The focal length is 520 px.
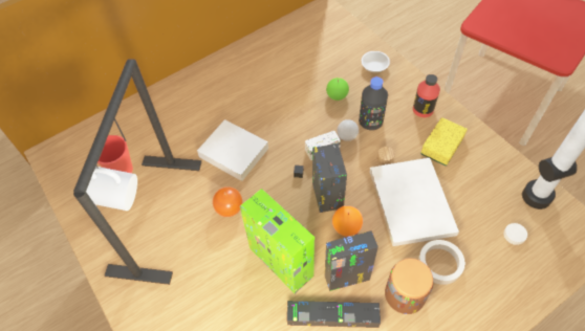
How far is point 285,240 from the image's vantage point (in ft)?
3.409

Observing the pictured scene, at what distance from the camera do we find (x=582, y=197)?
2.167 metres

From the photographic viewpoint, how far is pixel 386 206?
128.7 centimetres

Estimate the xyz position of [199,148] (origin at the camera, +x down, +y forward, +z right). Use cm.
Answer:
(-4.6, 138.7, -24.8)

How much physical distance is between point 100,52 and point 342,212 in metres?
0.759

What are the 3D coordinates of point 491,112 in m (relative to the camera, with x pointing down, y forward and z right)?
(-0.240, 2.414, 0.896)

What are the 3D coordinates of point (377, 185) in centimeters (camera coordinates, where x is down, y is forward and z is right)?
(5.0, 132.0, 21.2)

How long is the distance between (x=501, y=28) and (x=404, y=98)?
2.685ft

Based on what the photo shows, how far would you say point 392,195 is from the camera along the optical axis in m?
1.304

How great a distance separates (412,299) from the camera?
1089mm

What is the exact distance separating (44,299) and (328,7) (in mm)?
1515

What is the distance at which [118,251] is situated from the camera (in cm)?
109.3

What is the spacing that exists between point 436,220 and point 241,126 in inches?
22.63

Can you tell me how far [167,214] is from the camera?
51.88 inches

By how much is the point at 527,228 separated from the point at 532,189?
9.7 cm

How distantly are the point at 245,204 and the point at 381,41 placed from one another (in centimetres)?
80.3

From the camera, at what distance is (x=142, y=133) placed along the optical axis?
57.48 inches

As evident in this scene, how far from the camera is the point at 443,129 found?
1.389m
